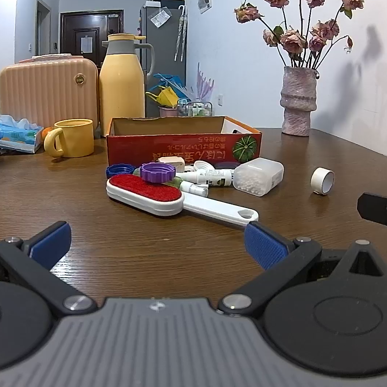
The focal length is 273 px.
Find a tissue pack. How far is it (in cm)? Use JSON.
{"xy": [13, 134], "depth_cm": 62.3}
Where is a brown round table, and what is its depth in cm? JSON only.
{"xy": [13, 198], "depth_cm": 41.3}
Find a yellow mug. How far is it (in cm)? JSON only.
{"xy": [70, 138], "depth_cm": 60.7}
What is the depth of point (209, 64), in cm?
243.5
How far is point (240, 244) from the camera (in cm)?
30.3
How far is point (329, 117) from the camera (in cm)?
94.9
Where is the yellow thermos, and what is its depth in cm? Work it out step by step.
Location: (123, 84)
Endpoints: (99, 83), (145, 87)
Span in pixels = √((145 − 99)² + (87 − 83)²) = 46 px
Real span ≈ 13.9 cm
Distance = focal length × real span ÷ span in pixels = 273 × 13.9 ÷ 46 = 82.5 cm
